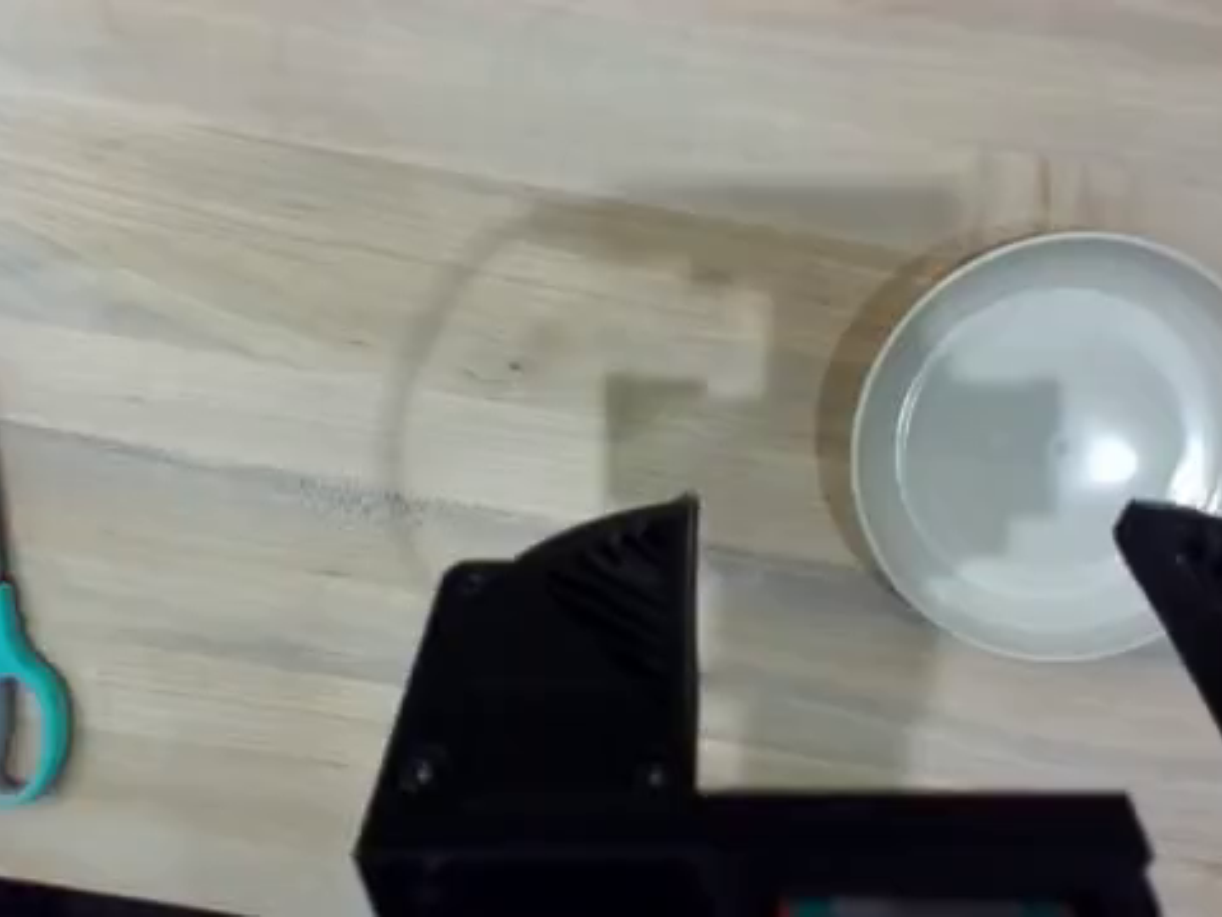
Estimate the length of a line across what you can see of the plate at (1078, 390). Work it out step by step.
Real span: about 17.5 cm
Opposite edges: (906, 599), (1221, 284)
Span in the image = sqrt((1221 - 906)^2 + (599 - 284)^2) = 445 px
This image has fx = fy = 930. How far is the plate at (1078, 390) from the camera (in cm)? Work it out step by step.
Distance = focal length * real span / span in the image = 930 * 17.5 / 445 = 36.6 cm
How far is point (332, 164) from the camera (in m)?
0.386
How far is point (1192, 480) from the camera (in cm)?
39.4
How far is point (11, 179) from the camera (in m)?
0.390
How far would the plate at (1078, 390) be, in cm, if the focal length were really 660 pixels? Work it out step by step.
Distance = focal length * real span / span in the image = 660 * 17.5 / 445 = 26.0 cm
